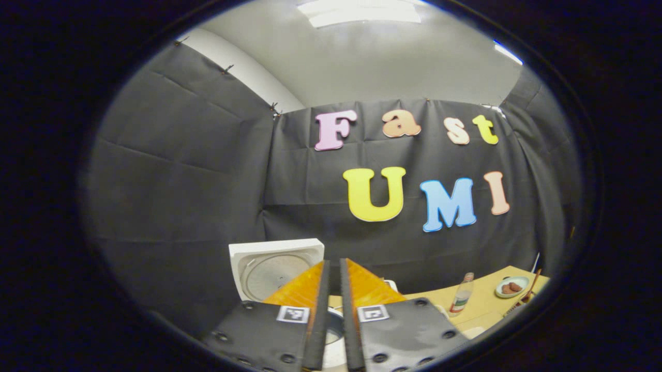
hey which is further back, pixel (x=356, y=305) or pixel (x=294, y=79)
Format: JSON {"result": "pixel (x=294, y=79)"}
closer one? pixel (x=466, y=190) / pixel (x=396, y=90)
Format: JSON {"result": "pixel (x=466, y=190)"}
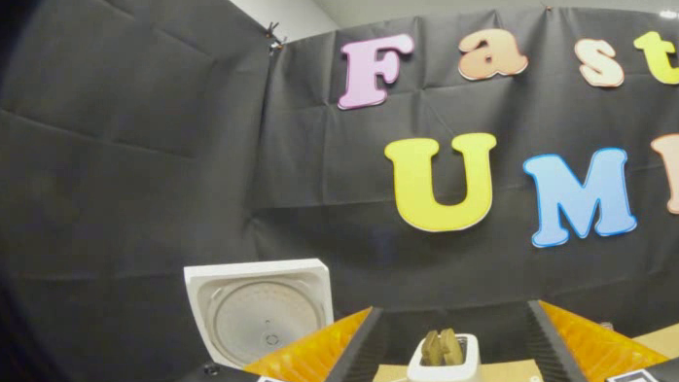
hey which is further back, pixel (x=439, y=342) or pixel (x=596, y=181)
Format: JSON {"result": "pixel (x=596, y=181)"}
closer one? pixel (x=399, y=102) / pixel (x=555, y=181)
Format: JSON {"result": "pixel (x=555, y=181)"}
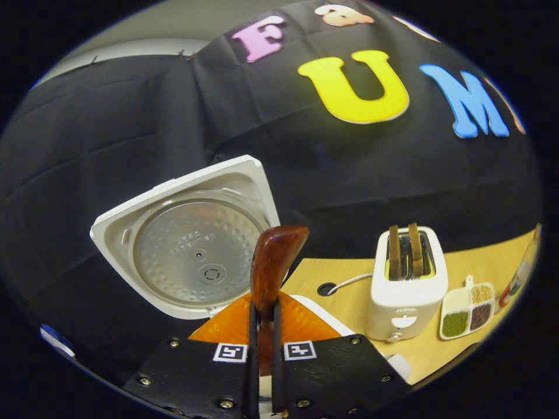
hey which is further back, pixel (x=159, y=287) or pixel (x=234, y=79)
Format: JSON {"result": "pixel (x=234, y=79)"}
closer one? pixel (x=125, y=216) / pixel (x=266, y=182)
Format: JSON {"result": "pixel (x=125, y=216)"}
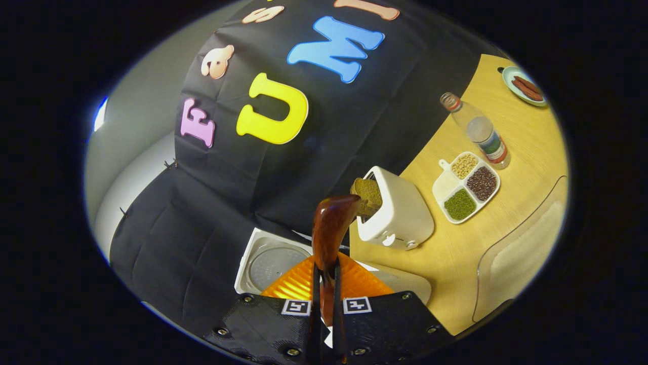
hey which is further back, pixel (x=311, y=69) or pixel (x=211, y=153)
Format: JSON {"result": "pixel (x=211, y=153)"}
closer one? pixel (x=383, y=215) / pixel (x=365, y=224)
Format: JSON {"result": "pixel (x=383, y=215)"}
